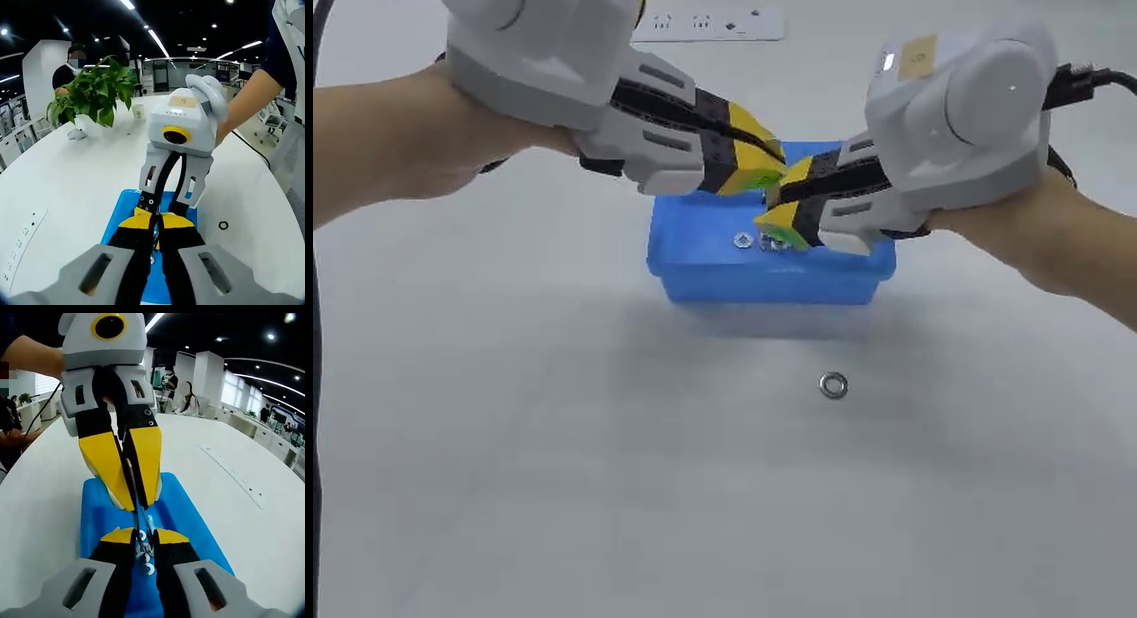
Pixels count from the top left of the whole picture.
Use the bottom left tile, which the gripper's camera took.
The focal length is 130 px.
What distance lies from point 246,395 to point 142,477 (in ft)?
21.930

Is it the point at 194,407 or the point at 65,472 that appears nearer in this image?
the point at 65,472

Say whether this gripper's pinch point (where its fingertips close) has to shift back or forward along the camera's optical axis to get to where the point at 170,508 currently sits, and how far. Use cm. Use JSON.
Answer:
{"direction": "forward", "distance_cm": 5.7}

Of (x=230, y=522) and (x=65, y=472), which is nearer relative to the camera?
(x=230, y=522)

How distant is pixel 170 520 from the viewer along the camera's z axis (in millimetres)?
176

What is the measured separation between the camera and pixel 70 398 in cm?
7.5

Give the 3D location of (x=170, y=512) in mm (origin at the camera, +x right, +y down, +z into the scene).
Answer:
(26, 66, 181)

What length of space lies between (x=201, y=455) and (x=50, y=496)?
1.250 ft

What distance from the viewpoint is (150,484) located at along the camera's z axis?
2.93 inches

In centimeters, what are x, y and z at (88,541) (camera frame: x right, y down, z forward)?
(-5.8, 7.0, 10.0)

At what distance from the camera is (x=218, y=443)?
1.628ft

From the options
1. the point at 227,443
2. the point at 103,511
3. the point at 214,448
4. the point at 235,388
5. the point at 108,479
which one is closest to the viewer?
the point at 108,479

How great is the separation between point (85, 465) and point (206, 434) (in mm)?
517

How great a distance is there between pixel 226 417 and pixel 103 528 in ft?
10.816

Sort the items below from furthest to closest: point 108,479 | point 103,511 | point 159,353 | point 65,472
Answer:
point 159,353 > point 65,472 > point 103,511 > point 108,479

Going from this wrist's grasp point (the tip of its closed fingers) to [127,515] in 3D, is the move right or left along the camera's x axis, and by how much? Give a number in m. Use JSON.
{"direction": "left", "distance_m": 0.032}

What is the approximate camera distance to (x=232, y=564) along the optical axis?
0.120 meters

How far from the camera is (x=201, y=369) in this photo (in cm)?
318.4

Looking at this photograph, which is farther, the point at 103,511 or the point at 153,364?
the point at 153,364

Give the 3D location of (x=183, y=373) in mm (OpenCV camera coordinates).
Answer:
(1106, -3132, 3725)

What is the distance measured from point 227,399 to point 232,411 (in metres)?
2.184

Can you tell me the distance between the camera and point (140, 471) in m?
0.075

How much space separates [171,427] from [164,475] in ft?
1.430

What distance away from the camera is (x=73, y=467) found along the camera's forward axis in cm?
25.2

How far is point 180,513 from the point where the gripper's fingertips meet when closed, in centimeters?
5.2

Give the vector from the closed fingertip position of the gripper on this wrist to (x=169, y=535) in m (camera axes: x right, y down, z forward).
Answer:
(0.014, -0.014, -0.036)

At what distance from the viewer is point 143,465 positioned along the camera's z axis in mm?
76
